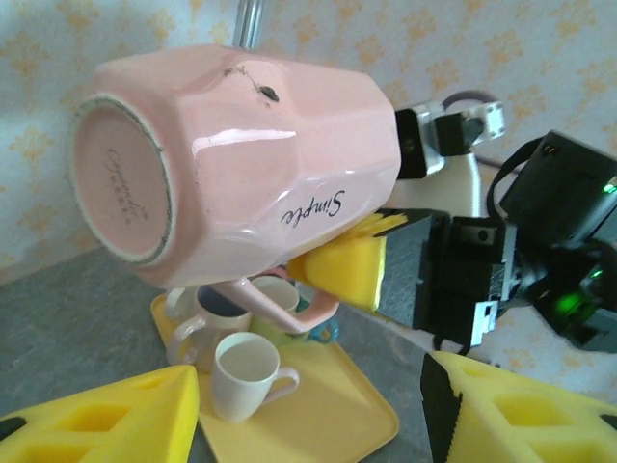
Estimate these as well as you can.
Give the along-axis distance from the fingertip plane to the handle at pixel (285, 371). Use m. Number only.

0.295

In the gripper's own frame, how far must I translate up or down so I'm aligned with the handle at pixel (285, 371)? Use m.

0.306 down

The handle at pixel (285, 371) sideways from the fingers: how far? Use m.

0.029 left

